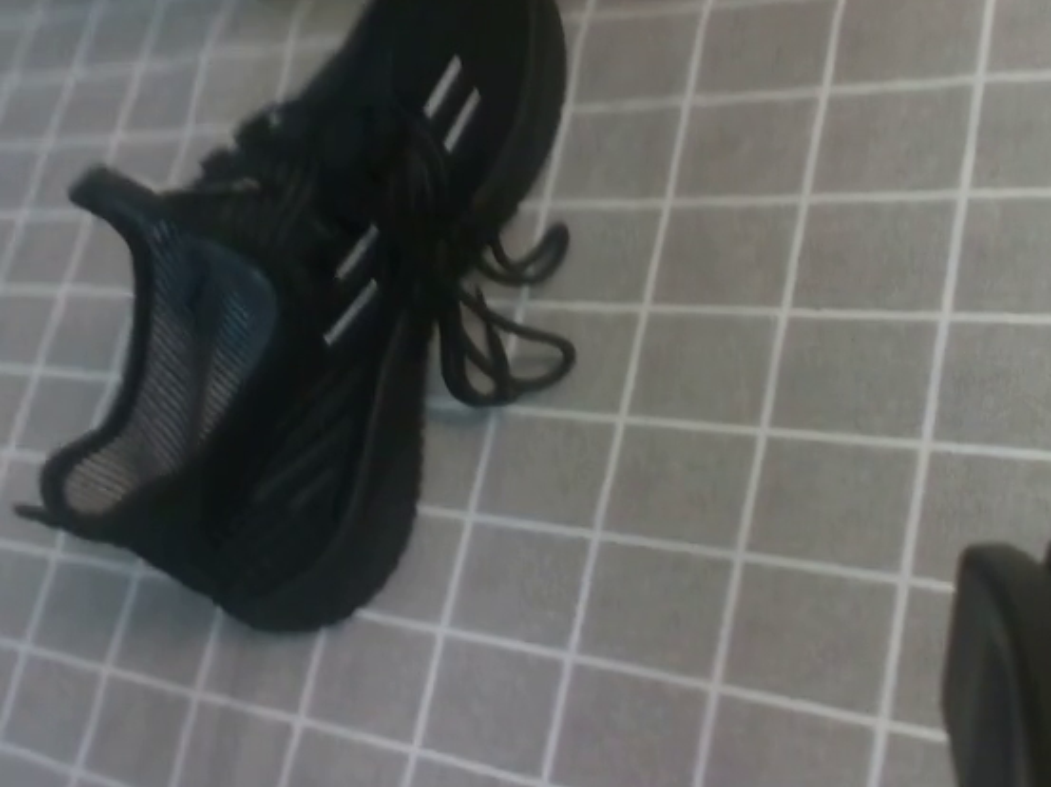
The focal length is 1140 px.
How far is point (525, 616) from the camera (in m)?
0.364
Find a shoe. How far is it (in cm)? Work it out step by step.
Pixel: (322, 322)
Edges: (95, 539), (556, 6)
Size in pixels = √((556 - 95)² + (539 - 6)²) = 705 px
Physical size ≈ 24.4 cm
Distance = focal length · physical size / size in pixels = 1140 · 24.4 / 705 = 39.5 cm
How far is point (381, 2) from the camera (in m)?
0.419
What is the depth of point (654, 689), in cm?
33.9
